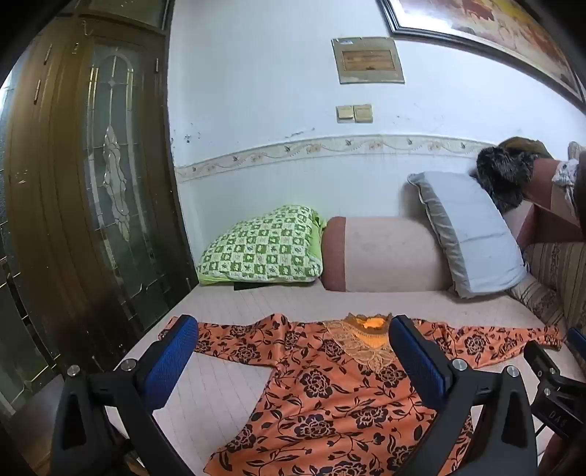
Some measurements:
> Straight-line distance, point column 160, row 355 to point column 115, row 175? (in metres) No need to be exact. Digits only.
1.15
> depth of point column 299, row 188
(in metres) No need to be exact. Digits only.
1.05
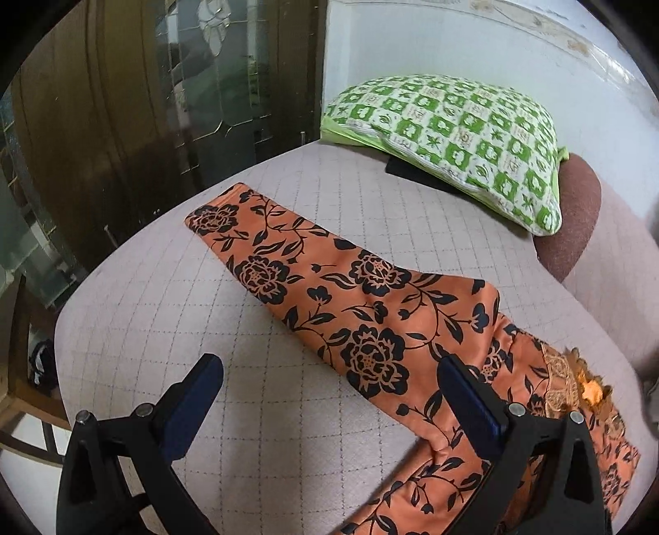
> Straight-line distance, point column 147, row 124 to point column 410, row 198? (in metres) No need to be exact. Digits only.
0.70
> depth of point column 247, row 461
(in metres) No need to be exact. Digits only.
0.17
